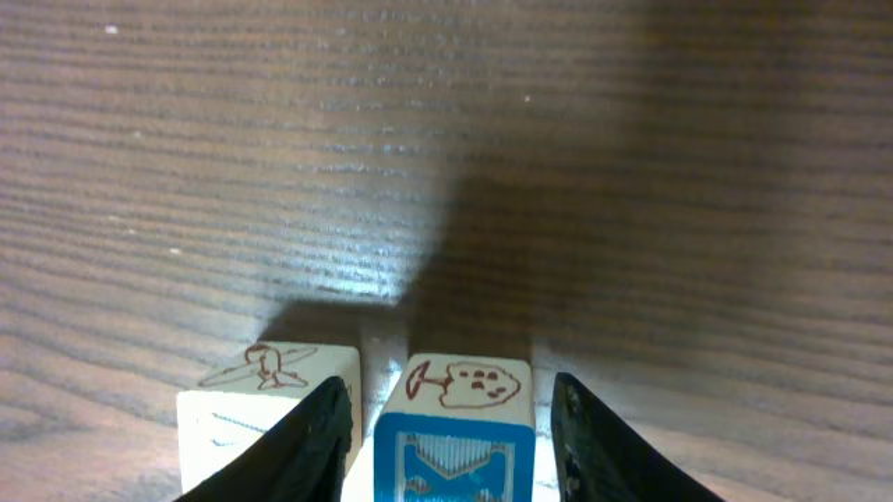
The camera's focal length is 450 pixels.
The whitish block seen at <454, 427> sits 1.4 cm from the gripper's fingertips.
